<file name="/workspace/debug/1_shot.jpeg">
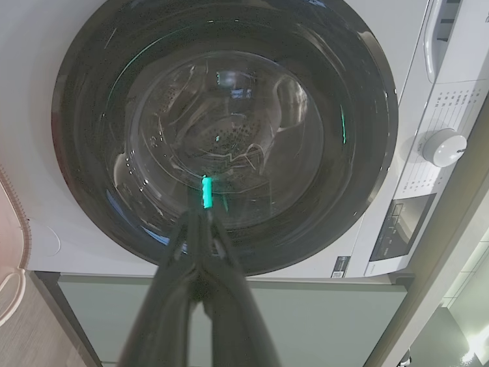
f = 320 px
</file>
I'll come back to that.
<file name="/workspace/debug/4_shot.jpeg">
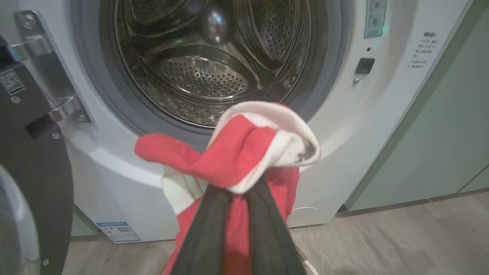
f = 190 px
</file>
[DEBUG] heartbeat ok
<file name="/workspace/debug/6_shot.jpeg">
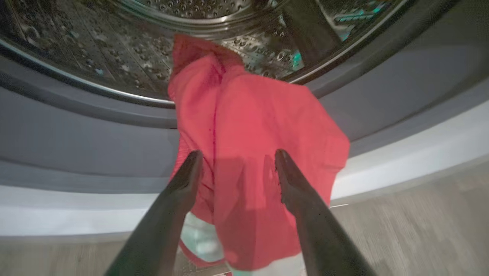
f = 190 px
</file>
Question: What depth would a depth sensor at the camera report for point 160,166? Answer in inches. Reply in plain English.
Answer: The scene depth at point 160,166 is 6.5 in.

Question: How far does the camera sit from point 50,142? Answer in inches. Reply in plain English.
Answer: Point 50,142 lies at roughly 4.8 in from the camera.

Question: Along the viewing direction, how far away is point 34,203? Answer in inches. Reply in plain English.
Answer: In camera coordinates, point 34,203 has a depth of 5.8 in.

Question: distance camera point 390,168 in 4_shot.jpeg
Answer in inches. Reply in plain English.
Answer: The z-distance from the camera to point 390,168 in 4_shot.jpeg is 16.3 in.

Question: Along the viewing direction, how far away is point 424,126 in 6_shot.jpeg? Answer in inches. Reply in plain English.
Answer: The z-distance from the camera to point 424,126 in 6_shot.jpeg is 4.6 in.

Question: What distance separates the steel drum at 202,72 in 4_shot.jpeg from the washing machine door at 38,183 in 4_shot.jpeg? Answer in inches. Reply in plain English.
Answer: Between the steel drum at 202,72 in 4_shot.jpeg and the washing machine door at 38,183 in 4_shot.jpeg, the distance is 20.0 in.

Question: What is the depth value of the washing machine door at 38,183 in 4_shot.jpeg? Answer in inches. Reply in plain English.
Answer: Relative to the camera, the washing machine door at 38,183 in 4_shot.jpeg sits at a depth of 7.7 in.

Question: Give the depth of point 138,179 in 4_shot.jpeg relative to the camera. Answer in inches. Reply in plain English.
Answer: The depth of point 138,179 in 4_shot.jpeg is 13.2 in.

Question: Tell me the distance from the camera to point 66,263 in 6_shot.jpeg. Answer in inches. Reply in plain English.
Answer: The range from the camera to point 66,263 in 6_shot.jpeg is 15.2 in.

